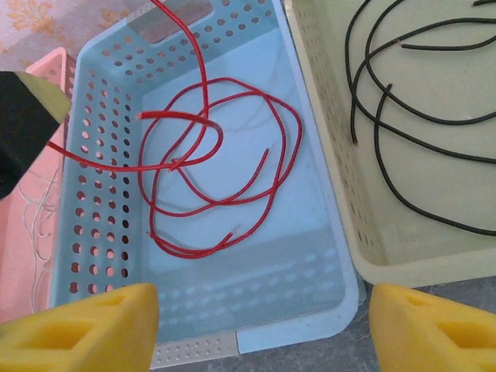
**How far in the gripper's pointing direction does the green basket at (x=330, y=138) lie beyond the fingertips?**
4.4 inches

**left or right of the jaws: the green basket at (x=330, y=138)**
right

